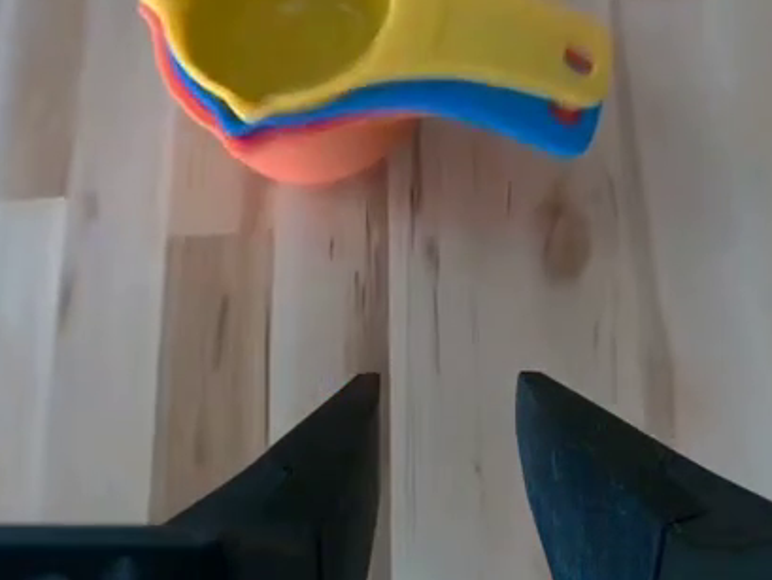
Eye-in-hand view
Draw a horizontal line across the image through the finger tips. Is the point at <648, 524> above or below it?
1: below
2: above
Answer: 1
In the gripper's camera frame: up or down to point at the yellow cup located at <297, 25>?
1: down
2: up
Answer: 2
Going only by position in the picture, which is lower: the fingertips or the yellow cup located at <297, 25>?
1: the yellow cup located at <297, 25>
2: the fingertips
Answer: 2
